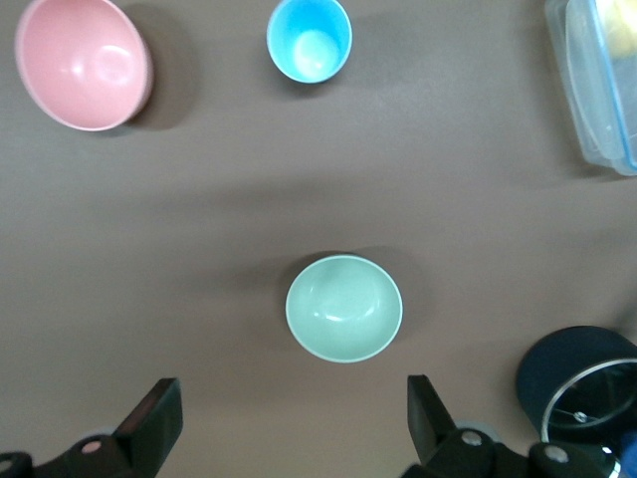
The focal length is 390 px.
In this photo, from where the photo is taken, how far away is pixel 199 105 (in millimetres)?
443

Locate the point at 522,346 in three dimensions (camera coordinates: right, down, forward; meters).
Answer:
(0.258, 0.135, 0.491)

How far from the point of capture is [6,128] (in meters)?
0.468

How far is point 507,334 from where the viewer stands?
48.9cm

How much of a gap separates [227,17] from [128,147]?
19.0 cm

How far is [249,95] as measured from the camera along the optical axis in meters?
0.435

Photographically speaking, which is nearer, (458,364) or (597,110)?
(597,110)

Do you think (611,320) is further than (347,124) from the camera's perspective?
Yes

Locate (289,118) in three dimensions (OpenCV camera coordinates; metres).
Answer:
(-0.036, -0.140, 0.439)

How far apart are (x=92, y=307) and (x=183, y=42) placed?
0.366m

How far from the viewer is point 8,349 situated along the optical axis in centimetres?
55.7

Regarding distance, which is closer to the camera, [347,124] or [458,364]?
[347,124]

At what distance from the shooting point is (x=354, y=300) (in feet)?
1.598

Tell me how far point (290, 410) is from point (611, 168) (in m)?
0.504

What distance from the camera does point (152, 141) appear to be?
18.04 inches

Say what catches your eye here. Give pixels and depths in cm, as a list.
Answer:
- sage green bowl [344,307]: 49.1 cm

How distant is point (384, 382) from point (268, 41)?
437 mm

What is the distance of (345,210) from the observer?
1.521ft
